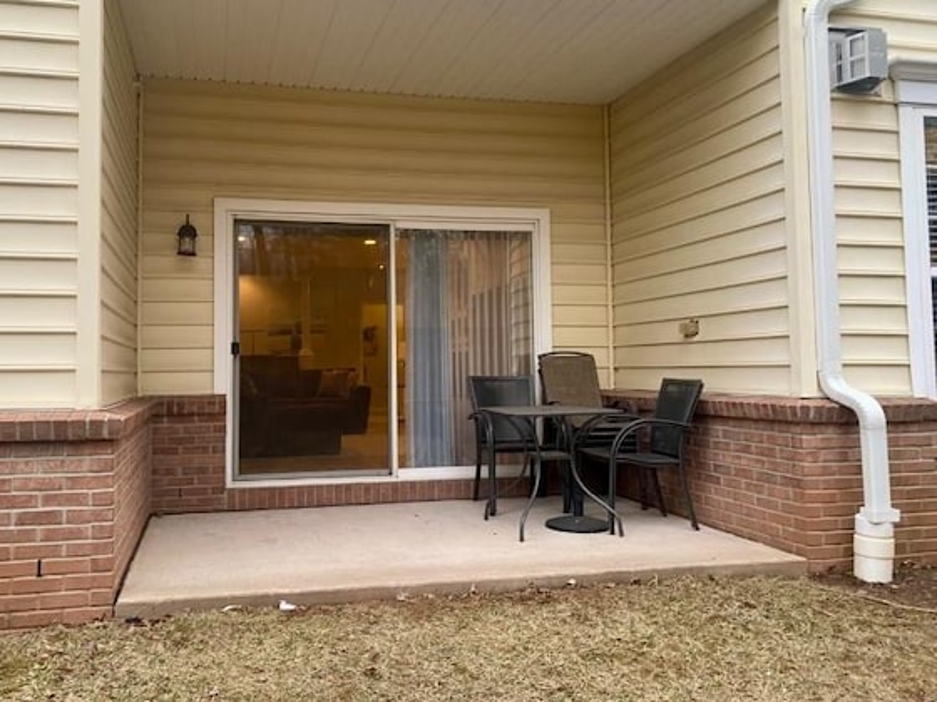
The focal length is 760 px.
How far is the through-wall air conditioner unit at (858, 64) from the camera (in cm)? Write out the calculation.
Opposite edges: (858, 28), (858, 94)
Real span ≈ 31.6 cm
Apparent span = 94 - 28 = 66 px
Depth = focal length × real span / apparent span = 760 × 31.6 / 66 = 363.9 cm
